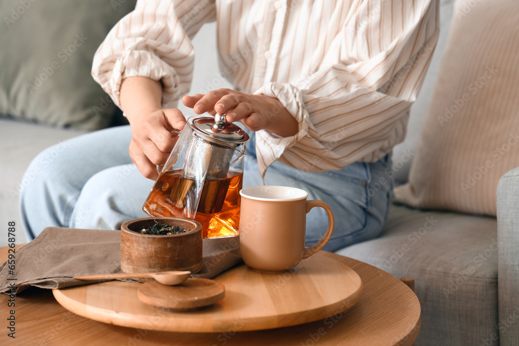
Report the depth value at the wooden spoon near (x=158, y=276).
The distance from the camera to the wooden spoon near (x=158, y=276) is 76.4 centimeters.
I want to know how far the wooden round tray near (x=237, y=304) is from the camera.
In camera coordinates, the wooden round tray near (x=237, y=304) has a depth of 76.6 centimeters.
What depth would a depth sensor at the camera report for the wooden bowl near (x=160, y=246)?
Relative to the camera, the wooden bowl near (x=160, y=246) sits at a depth of 78.4 centimeters.
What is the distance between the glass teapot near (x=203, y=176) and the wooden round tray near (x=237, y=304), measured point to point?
The real-world distance between the glass teapot near (x=203, y=176) and the wooden round tray near (x=237, y=304) is approximately 18.7 centimeters.
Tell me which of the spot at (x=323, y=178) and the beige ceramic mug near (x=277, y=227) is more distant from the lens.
Depth comparison of the spot at (x=323, y=178) and the beige ceramic mug near (x=277, y=227): the farther is the spot at (x=323, y=178).
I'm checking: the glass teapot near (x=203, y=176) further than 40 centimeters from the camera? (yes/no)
yes
